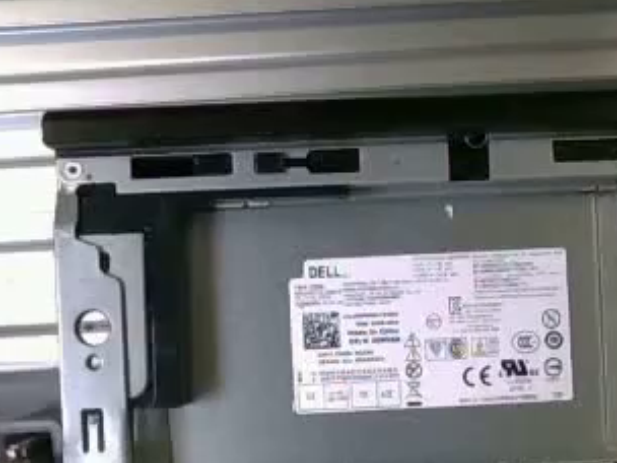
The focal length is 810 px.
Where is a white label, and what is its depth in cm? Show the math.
Location: (455, 327)
Opposite edges: (291, 338), (568, 324)
Size in pixels = √((568 - 291)² + (338 - 324)²) = 277 px
Physical size ≈ 7.7 cm
Depth = focal length × physical size / size in pixels = 810 × 7.7 / 277 = 22.5 cm
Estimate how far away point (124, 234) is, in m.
0.209
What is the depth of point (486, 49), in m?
0.374
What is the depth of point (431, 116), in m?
0.212
